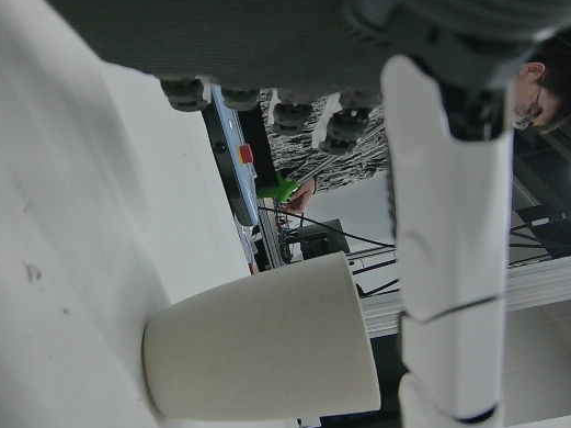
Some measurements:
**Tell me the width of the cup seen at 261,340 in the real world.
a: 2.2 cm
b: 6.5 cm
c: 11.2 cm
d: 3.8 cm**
b: 6.5 cm

